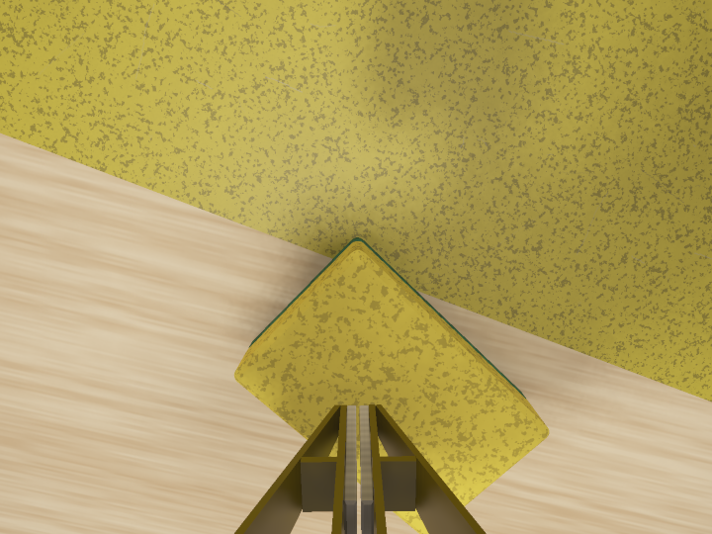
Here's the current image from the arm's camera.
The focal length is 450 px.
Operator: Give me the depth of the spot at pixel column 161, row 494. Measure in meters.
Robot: Its depth is about 0.174 meters.
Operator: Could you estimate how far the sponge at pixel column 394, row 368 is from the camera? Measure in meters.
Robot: I'd estimate 0.133 meters.
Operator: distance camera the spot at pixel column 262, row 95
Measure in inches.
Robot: Approximately 5.5 inches.
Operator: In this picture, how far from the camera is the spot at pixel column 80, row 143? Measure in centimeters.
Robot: I'd estimate 14.3 centimeters.
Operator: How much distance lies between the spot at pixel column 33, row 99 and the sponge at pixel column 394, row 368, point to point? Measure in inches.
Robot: My estimate is 5.5 inches.
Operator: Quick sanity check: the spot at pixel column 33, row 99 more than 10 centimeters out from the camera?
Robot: Yes
